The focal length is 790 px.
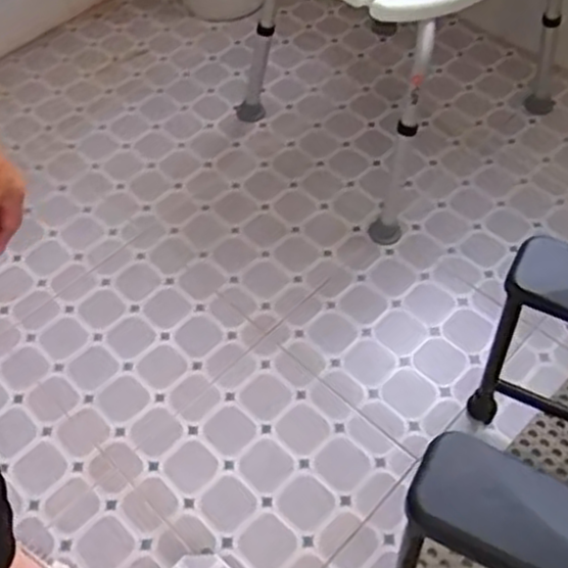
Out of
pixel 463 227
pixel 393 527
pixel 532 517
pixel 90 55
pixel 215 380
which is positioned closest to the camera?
pixel 532 517

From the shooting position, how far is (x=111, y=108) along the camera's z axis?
1.603 m

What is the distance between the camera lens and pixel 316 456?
1.167 m

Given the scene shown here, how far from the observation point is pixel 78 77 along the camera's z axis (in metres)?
1.665

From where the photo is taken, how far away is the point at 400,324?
4.248 feet

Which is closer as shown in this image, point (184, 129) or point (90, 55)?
point (184, 129)

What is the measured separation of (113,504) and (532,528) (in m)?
0.618

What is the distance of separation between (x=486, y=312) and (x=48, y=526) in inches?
28.80

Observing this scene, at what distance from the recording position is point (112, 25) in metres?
1.786

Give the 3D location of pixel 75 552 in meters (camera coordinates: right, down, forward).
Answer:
(-0.277, 0.352, 1.085)

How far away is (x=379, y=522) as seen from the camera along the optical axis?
3.610 feet

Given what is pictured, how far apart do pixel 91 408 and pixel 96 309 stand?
0.578ft

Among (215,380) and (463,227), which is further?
(463,227)

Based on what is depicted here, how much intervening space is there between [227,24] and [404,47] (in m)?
0.400

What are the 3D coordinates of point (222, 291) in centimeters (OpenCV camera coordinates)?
(-10.4, 1.1, 132.8)

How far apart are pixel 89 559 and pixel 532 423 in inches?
25.20

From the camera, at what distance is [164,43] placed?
5.686ft

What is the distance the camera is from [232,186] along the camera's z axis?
1467 mm

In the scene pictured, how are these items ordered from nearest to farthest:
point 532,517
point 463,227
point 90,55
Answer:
point 532,517
point 463,227
point 90,55

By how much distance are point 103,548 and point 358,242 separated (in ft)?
2.088

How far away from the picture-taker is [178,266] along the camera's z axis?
4.445 ft

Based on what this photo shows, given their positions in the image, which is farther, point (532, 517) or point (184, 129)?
point (184, 129)

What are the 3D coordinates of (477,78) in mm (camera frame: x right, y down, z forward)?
(418, -445, 1686)
